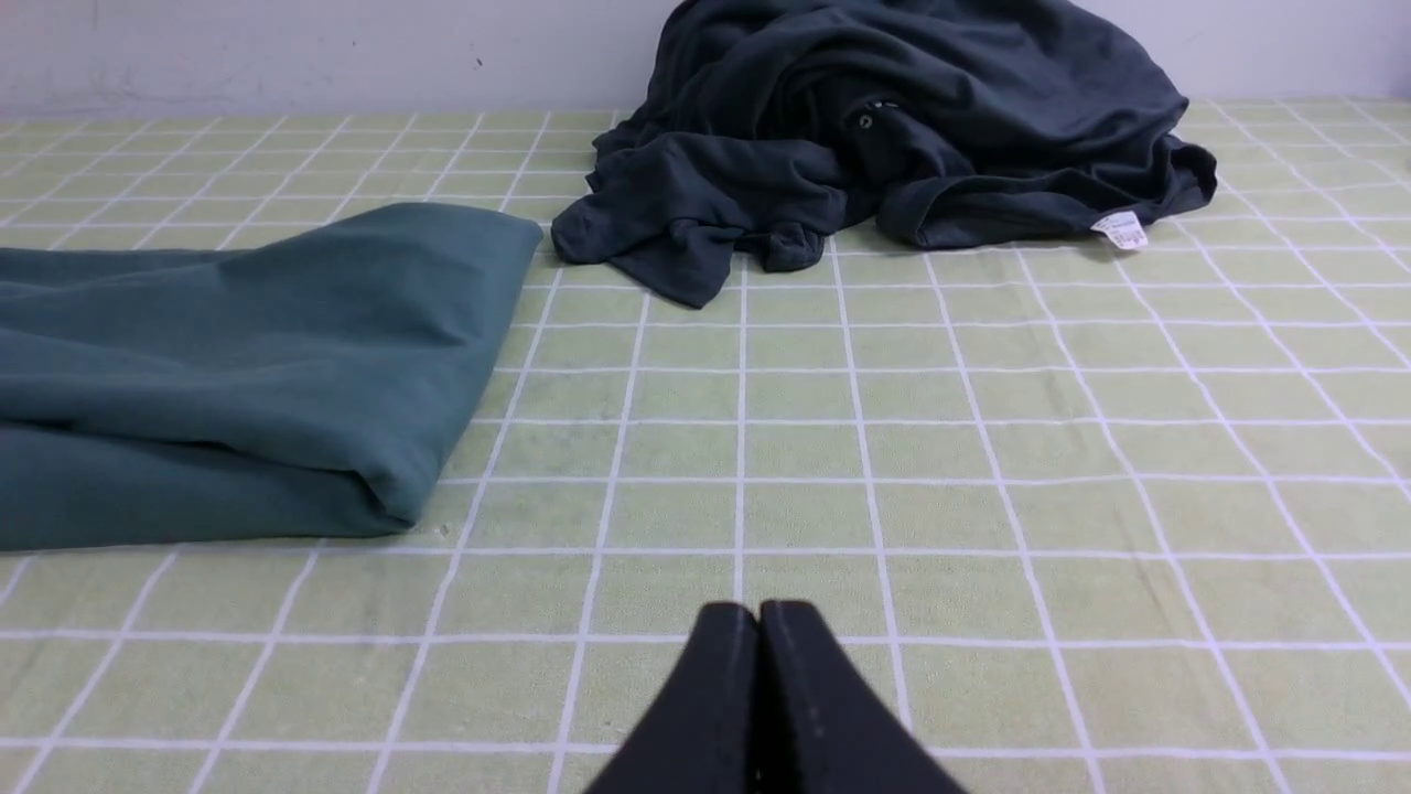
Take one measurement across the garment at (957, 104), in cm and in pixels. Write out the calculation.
Real span ≈ 32.1 cm
Endpoints: (591, 172), (1160, 67)
Span in pixels = √((1160 − 591)² + (172 − 67)²) = 579 px
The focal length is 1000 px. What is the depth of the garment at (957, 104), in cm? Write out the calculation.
Distance from the camera = focal length × real span / span in pixels = 1000 × 32.1 / 579 = 55.4 cm
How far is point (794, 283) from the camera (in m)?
0.496
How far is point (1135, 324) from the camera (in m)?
0.457
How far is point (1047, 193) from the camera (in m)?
0.516
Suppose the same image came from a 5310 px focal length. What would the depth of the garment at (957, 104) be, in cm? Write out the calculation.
Distance from the camera = focal length × real span / span in pixels = 5310 × 32.1 / 579 = 294.4 cm
